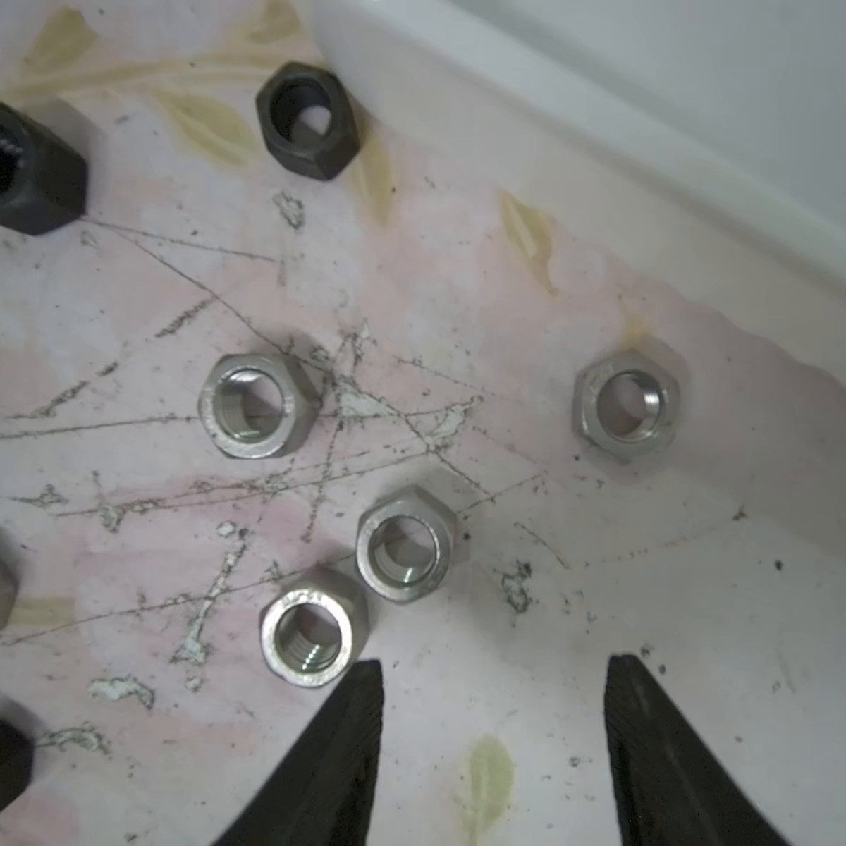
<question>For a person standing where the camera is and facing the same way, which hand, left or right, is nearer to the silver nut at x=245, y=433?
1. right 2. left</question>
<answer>2</answer>
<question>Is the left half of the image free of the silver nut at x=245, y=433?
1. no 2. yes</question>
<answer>1</answer>
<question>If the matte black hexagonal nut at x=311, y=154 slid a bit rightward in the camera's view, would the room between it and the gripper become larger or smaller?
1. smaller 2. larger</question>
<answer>1</answer>
